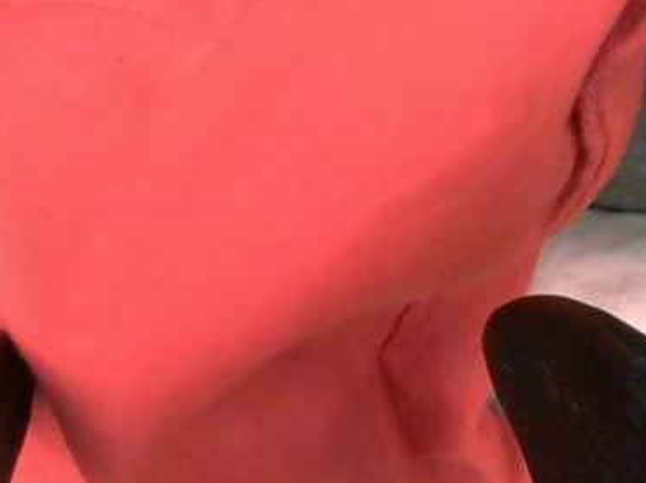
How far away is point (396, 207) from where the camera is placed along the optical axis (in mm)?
78

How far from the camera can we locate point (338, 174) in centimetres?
7.7

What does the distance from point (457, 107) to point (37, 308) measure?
0.178 feet

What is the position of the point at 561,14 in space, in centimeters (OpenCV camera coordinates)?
(2.5, -2.4, 8.0)

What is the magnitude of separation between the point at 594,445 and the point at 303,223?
0.131 ft

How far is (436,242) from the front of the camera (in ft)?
0.269

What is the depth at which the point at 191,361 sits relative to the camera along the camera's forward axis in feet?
0.251

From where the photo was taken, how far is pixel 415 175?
78 mm

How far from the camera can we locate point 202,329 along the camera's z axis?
0.076 meters

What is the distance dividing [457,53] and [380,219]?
19 mm

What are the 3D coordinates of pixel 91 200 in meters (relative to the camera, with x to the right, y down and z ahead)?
(-0.029, -0.005, 0.087)

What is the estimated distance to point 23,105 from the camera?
0.309ft

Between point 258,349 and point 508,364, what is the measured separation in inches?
1.38

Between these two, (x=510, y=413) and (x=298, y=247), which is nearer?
(x=298, y=247)

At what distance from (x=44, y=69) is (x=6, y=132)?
0.034ft

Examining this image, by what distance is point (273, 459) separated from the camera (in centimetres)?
10.1

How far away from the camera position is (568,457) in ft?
0.280

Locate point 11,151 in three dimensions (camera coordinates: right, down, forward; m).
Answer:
(-0.042, -0.012, 0.092)
